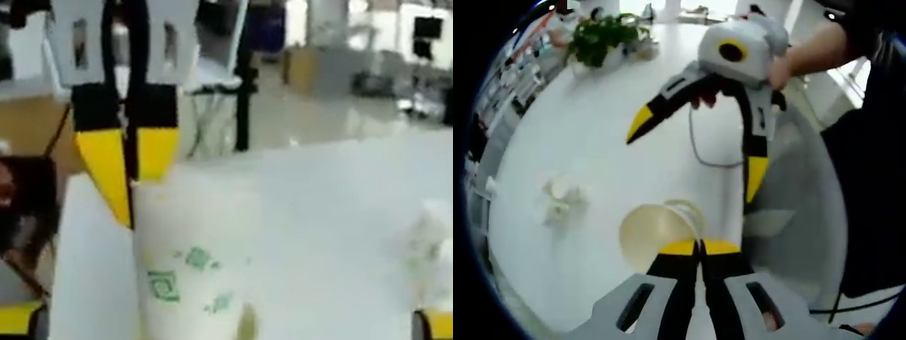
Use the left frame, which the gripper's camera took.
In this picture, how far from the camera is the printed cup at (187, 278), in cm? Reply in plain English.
The estimated depth of the printed cup at (187, 278) from the camera is 14.5 centimetres.
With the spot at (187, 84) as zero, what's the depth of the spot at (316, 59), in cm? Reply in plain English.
Relative to the camera, the spot at (316, 59) is deeper than the spot at (187, 84) by 441.6 centimetres.
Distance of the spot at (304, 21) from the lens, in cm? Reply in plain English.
The spot at (304, 21) sits 490.6 centimetres from the camera.
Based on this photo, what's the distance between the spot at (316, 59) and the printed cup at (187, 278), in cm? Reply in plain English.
The distance separating the spot at (316, 59) and the printed cup at (187, 278) is roughly 490.4 centimetres.
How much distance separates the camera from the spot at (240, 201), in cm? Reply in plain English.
Measured from the camera, the spot at (240, 201) is 14.2 centimetres away.
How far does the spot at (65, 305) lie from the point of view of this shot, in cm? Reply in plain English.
In this image, the depth of the spot at (65, 305) is roughly 29.5 centimetres.
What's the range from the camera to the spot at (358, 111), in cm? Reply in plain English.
Seen from the camera, the spot at (358, 111) lies at a depth of 431.6 centimetres.
